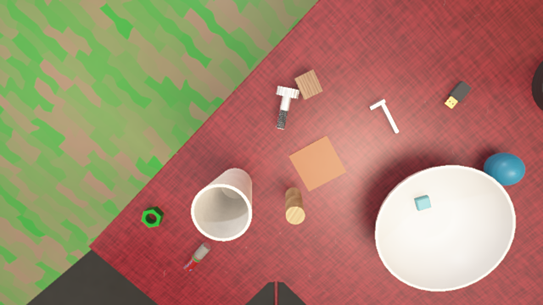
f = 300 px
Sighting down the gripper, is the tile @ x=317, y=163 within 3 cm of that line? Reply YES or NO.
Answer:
NO
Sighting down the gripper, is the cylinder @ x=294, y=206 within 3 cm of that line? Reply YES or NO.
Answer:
NO
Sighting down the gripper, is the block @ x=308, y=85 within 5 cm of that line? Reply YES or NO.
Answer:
NO
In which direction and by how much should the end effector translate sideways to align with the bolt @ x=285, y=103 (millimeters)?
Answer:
11 mm to the right
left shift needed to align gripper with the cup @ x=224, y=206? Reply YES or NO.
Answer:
YES
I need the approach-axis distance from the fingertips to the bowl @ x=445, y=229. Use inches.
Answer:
11.1 in
